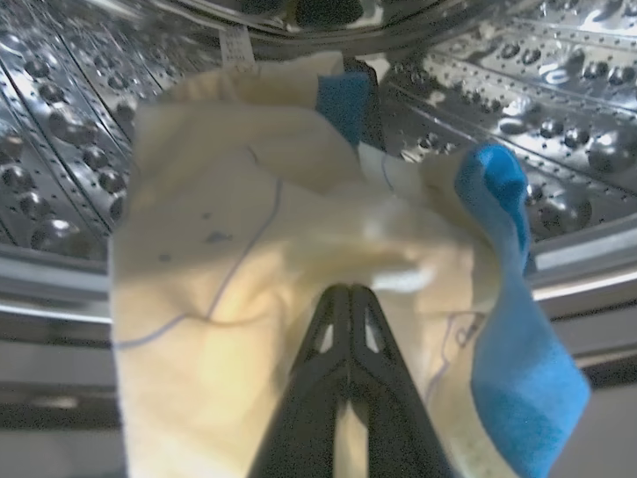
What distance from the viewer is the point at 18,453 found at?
113 mm

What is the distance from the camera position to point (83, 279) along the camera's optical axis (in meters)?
0.156

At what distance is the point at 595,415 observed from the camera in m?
0.103

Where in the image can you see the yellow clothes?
[213, 221]

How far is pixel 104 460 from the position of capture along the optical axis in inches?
4.66

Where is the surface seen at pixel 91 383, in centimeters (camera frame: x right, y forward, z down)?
(-6.8, 13.2, 4.3)

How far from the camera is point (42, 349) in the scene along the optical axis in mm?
133

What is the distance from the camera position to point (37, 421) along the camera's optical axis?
0.120 meters

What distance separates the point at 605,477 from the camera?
95 millimetres

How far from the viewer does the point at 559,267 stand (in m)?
0.127
